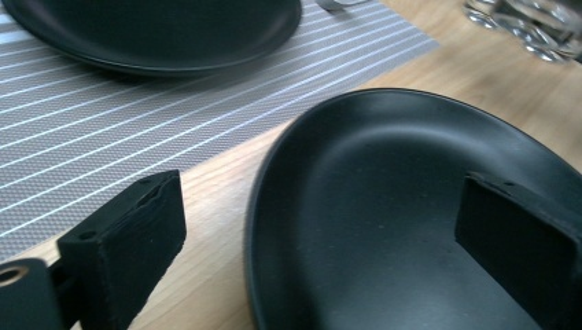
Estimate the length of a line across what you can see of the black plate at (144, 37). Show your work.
Actual span ≈ 15.5 cm
Edges: (39, 37), (288, 37)
Span in the image = 288 − 39 = 249 px
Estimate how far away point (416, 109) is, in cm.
19.7
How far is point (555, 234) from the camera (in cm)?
6.2
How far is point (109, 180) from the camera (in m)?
0.16
